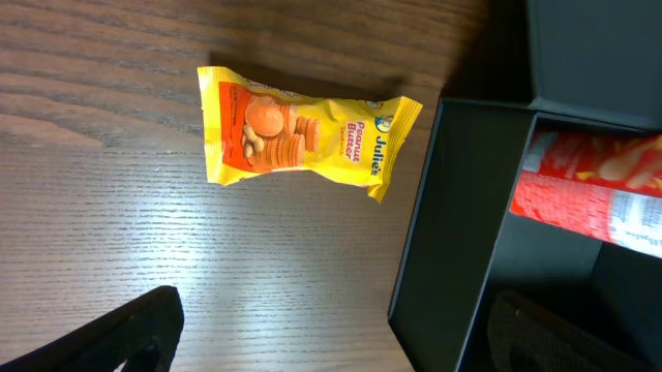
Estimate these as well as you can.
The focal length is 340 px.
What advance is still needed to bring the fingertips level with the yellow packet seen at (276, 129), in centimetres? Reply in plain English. Projected onto the approach axis, the distance from the fingertips to the yellow packet seen at (276, 129) comes to 10.3 centimetres.
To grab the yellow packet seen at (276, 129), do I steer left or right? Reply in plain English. Measured against the claw, the yellow packet seen at (276, 129) lies left.
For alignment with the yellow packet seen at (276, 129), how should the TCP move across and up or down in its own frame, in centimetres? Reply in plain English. The in-plane displacement from the gripper axis to the yellow packet seen at (276, 129) amounts to 2.9 centimetres to the left and 2.1 centimetres up.
